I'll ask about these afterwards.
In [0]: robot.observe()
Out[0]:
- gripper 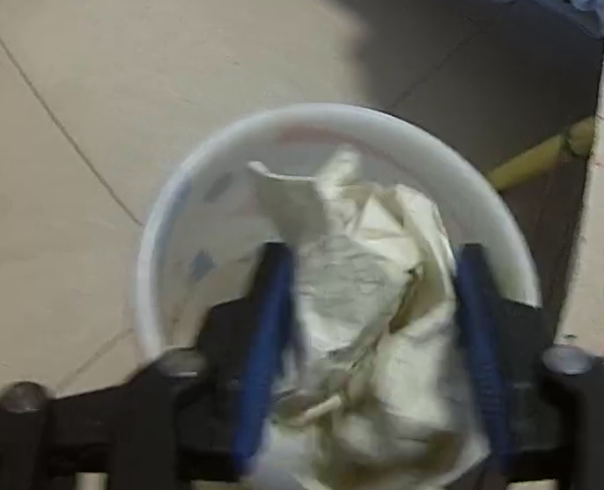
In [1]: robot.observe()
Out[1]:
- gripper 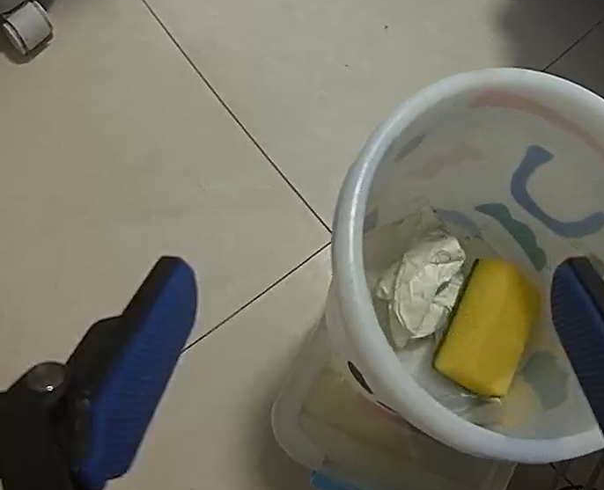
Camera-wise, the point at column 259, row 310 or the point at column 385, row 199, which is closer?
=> The closer one is the point at column 385, row 199.
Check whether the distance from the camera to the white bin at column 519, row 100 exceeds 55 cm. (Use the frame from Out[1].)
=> No
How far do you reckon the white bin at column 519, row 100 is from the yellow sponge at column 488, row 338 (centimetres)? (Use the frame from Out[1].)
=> About 16.6 cm.
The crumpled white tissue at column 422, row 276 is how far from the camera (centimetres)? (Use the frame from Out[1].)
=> Looks like 34.9 cm.
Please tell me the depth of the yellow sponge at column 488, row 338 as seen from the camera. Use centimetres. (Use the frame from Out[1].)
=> Roughly 34.5 cm from the viewpoint.
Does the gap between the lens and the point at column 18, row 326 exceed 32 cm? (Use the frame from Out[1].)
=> Yes
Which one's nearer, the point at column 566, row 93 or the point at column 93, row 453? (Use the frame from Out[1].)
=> It looks like the point at column 93, row 453 is nearer.
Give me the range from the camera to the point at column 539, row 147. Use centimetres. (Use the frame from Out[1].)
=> That's 28.8 cm.
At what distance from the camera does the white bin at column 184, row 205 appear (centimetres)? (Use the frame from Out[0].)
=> I'd say 23.8 cm.
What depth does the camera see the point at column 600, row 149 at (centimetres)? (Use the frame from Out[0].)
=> 28.4 cm.
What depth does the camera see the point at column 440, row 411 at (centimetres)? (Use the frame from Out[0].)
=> The point at column 440, row 411 sits about 10.7 cm away.
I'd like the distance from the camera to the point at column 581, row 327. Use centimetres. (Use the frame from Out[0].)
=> 23.5 cm, roughly.
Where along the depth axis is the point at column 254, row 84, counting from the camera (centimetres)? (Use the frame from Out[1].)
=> Somewhere near 59.6 cm.
